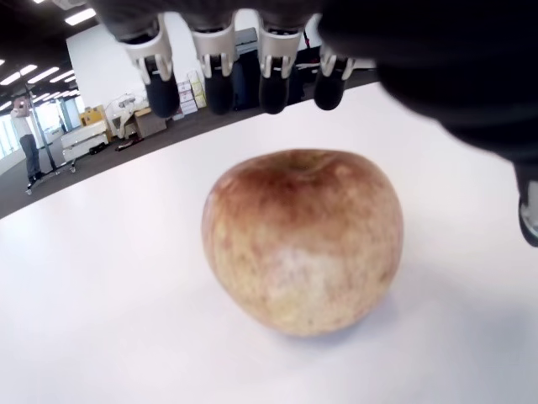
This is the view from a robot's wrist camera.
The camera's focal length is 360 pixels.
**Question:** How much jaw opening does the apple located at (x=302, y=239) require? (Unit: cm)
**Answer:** I'd put it at 6.8 cm.

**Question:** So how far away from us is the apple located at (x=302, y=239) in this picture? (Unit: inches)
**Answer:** It's 3.8 in away.

